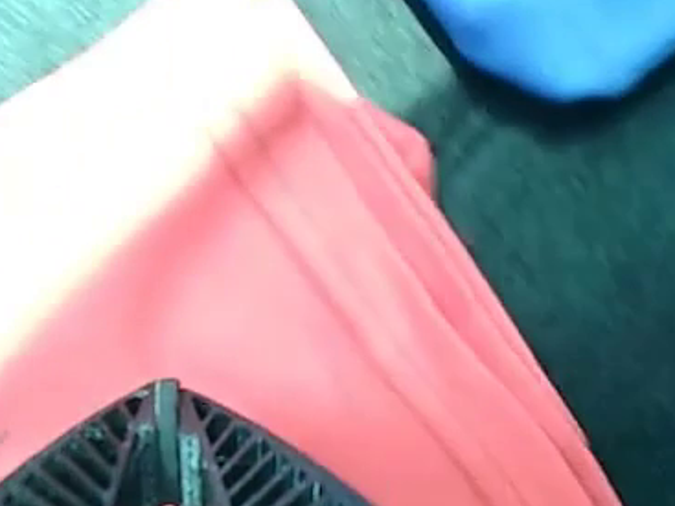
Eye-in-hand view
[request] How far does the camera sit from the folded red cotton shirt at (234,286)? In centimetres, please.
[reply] Approximately 18 centimetres.
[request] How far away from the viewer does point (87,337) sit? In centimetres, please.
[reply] Approximately 17 centimetres.
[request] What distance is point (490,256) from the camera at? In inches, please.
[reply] Approximately 7 inches.
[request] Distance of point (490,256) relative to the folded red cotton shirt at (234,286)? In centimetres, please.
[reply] Approximately 6 centimetres.
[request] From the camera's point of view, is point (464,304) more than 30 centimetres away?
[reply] No.
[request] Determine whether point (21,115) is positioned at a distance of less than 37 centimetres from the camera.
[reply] Yes.
